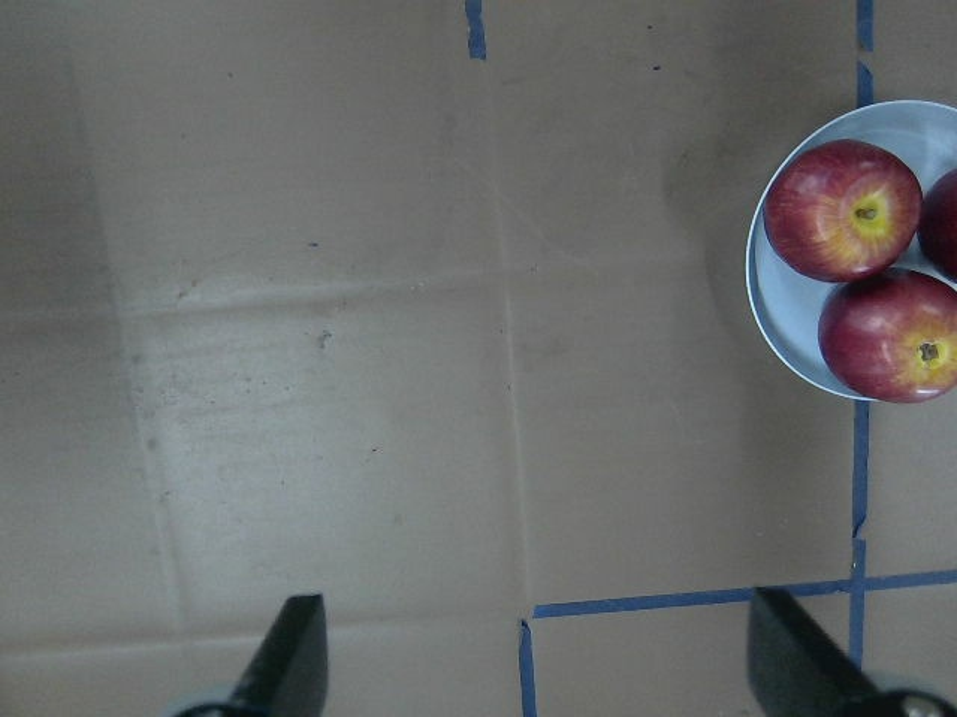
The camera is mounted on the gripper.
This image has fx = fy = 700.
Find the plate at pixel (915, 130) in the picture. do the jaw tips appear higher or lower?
lower
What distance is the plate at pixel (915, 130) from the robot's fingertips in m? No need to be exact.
0.42 m
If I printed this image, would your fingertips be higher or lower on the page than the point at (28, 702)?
higher
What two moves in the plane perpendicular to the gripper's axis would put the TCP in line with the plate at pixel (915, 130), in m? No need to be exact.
right: 0.25 m, up: 0.17 m
